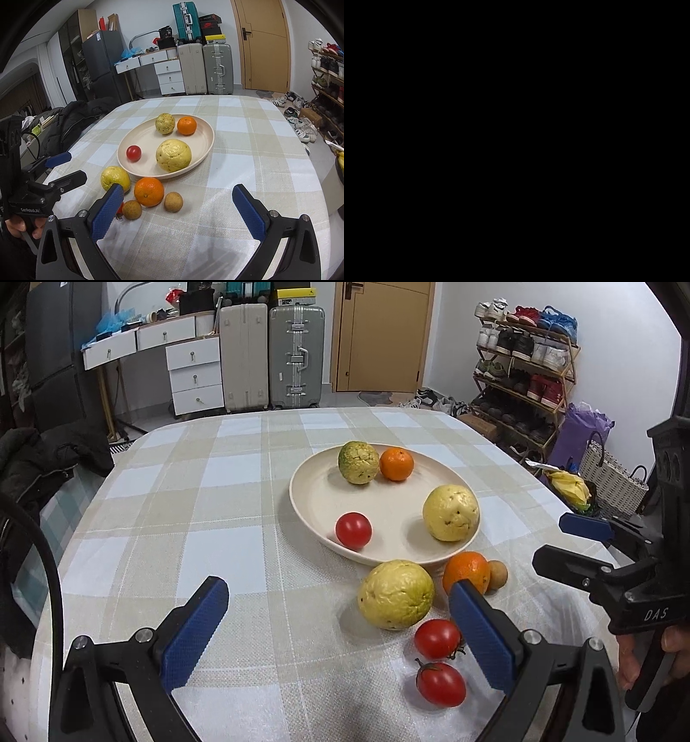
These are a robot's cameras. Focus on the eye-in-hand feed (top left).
Input: Guess how far the dark jacket at (71,116) is from the lens. I need it in m.
Output: 0.640 m
Input: What is the Euclidean distance between the cream plate at (206,142) and the dark jacket at (71,116)? I need it in m.
Output: 0.872 m
Input: what is distance of the yellow guava at (115,177) to the camera
I need it in m.
Output: 0.187 m
Input: Measured from the camera, is the surface at (105,227) farther than the cream plate at (206,142)? (Y/N)
Output: N
Input: How far back from the lens is the surface at (244,89)? I need it in m.
Output: 2.172 m
Input: I want to know how far the surface at (205,58) is from the yellow guava at (115,177). I need it in m.
Output: 2.057 m
